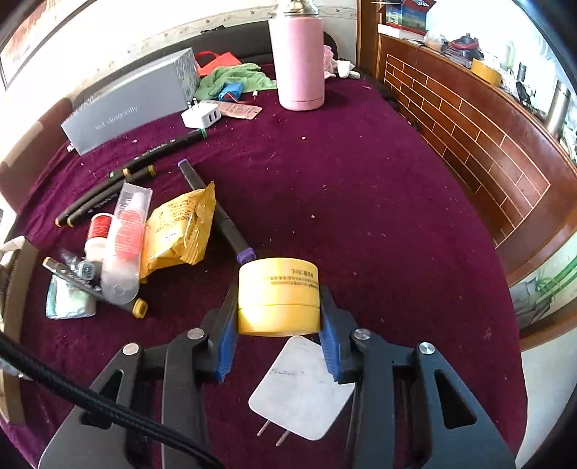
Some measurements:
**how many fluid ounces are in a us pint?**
there are 16 us fluid ounces in a us pint.

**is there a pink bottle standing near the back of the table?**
yes, there is

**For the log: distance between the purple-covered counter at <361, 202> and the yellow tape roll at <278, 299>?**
12.6 cm

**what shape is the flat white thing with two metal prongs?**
it's roughly square with rounded corners.

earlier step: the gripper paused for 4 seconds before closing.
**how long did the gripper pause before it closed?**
4 seconds

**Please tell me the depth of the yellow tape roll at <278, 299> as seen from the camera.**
8.7 cm

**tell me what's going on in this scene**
a dark gripper is reaching over a table covered in deep purple cloth, with a small yellow round object between its jaws. a bunch of small items like pens and a shiny orange-yellow packet are scattered on the left, with a long grey box behind them. there's a curved brick-patterned panel with a wooden frame on the right.

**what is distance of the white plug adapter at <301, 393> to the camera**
9.9 cm

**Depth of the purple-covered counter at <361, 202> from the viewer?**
17.7 cm

